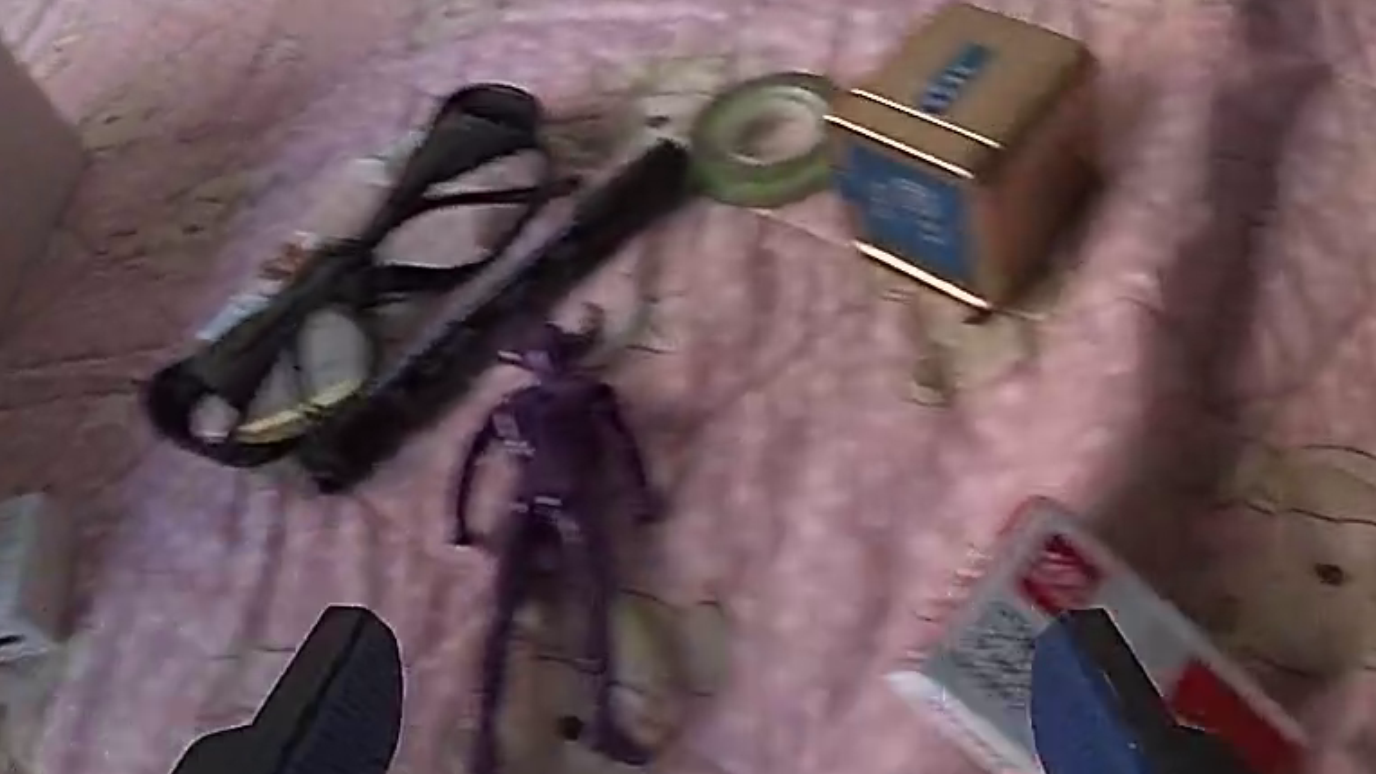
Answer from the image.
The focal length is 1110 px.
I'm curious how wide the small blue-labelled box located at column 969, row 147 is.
6.0 centimeters
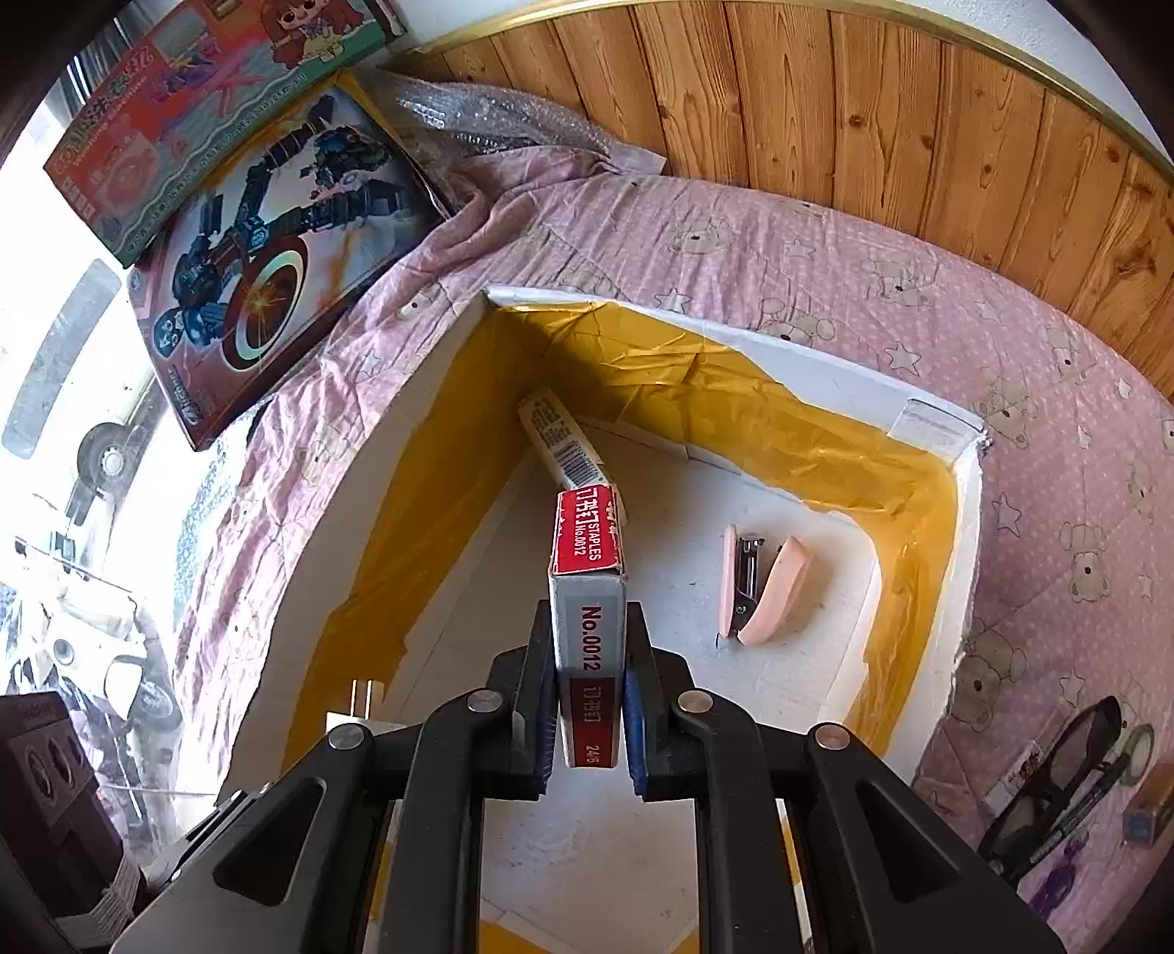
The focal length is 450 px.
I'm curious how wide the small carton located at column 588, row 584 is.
1.4 centimeters
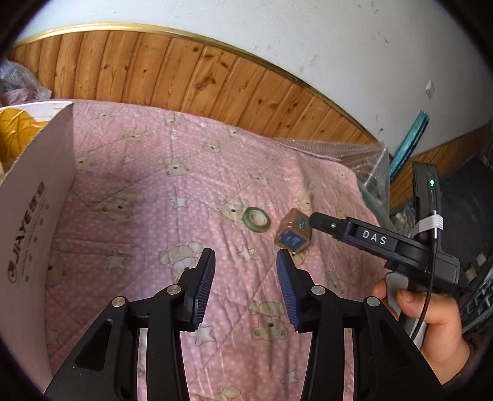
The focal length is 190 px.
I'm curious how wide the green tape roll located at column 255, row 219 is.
4.7 centimeters
